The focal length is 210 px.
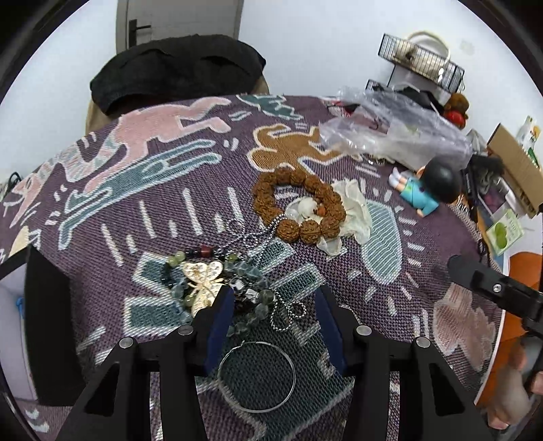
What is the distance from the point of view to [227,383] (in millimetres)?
108

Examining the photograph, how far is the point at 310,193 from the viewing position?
0.726 ft

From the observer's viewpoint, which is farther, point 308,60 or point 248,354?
point 308,60

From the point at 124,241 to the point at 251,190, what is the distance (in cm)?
13.1

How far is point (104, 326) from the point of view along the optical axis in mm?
110

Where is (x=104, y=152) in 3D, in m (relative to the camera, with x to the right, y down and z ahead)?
(-0.260, -0.129, 0.224)

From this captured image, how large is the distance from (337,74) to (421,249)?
0.901 m

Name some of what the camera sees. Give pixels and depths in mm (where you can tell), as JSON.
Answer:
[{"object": "thin silver wire hoop", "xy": [256, 376]}, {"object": "cream sheer fabric pouch", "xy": [352, 210], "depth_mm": 180}, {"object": "gold filigree butterfly ornament", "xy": [203, 281], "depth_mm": 135}, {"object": "silver ball chain", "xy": [288, 312]}]

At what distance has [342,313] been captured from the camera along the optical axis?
0.089 m

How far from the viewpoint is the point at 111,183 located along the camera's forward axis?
192 millimetres

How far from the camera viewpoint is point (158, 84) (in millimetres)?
348

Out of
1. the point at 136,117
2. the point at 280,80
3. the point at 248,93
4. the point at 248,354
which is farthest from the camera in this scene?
the point at 280,80

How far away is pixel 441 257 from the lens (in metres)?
0.193

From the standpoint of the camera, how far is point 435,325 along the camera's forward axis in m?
0.144

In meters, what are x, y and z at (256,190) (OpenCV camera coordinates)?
(-0.016, -0.042, 0.193)

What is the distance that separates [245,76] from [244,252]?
19.30 inches

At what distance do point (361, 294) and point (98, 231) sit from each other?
254mm

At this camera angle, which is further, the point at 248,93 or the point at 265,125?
the point at 248,93
